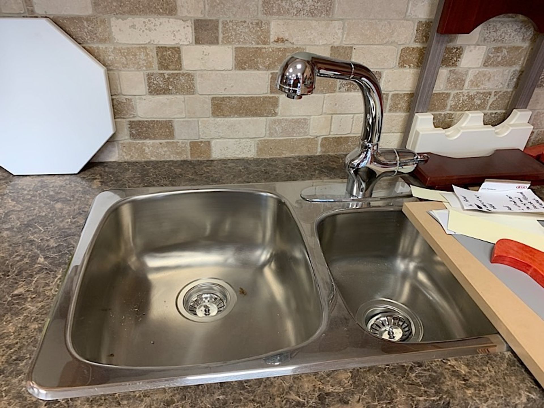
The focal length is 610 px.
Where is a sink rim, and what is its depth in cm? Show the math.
Location: (238, 369)
Endpoints: (42, 337), (496, 333)
Size in pixels = √((496 − 42)² + (337 − 333)²) = 454 px
Real size ≈ 60.8 cm
Depth = focal length × real size / size in pixels = 610 × 60.8 / 454 = 81.7 cm
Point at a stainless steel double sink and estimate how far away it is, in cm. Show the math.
Location: (246, 292)
Endpoints: (56, 302), (458, 283)
Size in pixels = √((458 − 56)² + (302 − 283)²) = 402 px
Real size ≈ 69.0 cm
Depth = focal length × real size / size in pixels = 610 × 69.0 / 402 = 104.7 cm
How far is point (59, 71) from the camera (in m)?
1.061
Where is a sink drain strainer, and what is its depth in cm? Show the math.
Location: (390, 321)
Endpoints: (358, 309), (422, 332)
Size in pixels = √((422 − 358)² + (332 − 309)²) = 68 px
Real size ≈ 11.8 cm
Depth = focal length × real size / size in pixels = 610 × 11.8 / 68 = 105.9 cm
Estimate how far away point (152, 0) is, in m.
1.045
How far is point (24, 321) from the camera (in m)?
0.831
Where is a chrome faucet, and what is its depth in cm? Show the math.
Location: (373, 101)
Endpoints: (303, 52), (393, 175)
Size in pixels = √((393 − 303)² + (175 − 52)²) = 152 px
Real size ≈ 26.2 cm
Depth = focal length × real size / size in pixels = 610 × 26.2 / 152 = 105.1 cm
